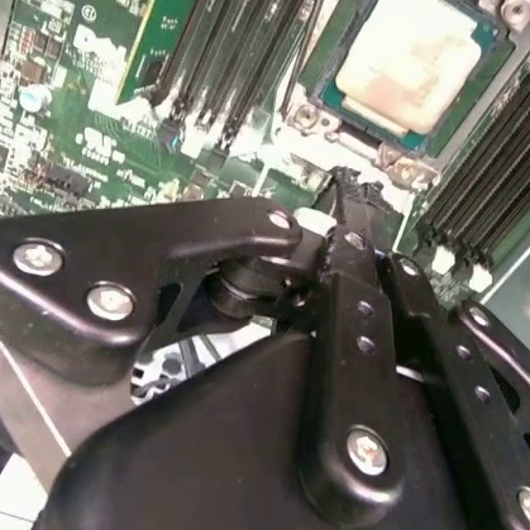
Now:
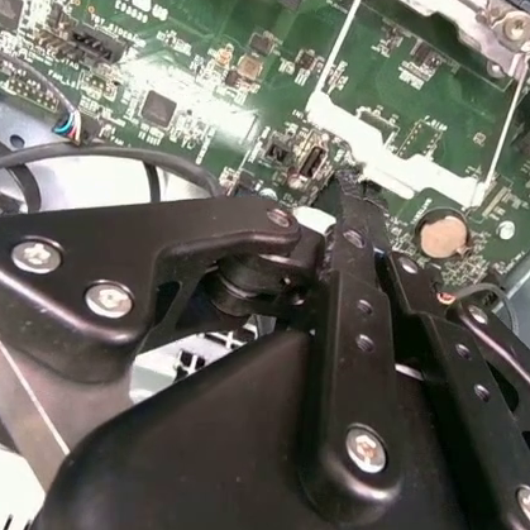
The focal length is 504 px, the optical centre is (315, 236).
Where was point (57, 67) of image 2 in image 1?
[37, 195]
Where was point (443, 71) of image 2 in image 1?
hidden
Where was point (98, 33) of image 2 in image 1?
[69, 172]
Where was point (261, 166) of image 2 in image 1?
hidden
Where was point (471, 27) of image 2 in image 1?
[368, 171]
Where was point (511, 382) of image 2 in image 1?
on the gripper
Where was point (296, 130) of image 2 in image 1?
hidden
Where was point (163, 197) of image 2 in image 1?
hidden
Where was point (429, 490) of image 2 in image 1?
on the gripper
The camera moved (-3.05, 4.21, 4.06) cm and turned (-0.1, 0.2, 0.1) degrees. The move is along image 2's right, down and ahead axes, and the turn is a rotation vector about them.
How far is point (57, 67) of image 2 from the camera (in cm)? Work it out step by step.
In image 1: (37, 195)
Lens distortion: small
With the camera's turn undone = (37, 195) rotated by (0.1, -0.2, -0.1) degrees = (35, 195)
Shift in y = 195 - 67 = 128 px
Pixels from centre = 195 - 236 = -41 px
Depth = (focal length * move down - pixels from centre * move ahead) / shift = (504 * 4.21 - (-41) * 4.06) / 128 = (2121.84 - (-166.46)) / 128 = 2288.3 / 128 = 17.9 cm
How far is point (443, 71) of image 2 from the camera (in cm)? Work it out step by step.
In image 1: hidden, so can't triangulate
Depth ≈ 17.9 cm
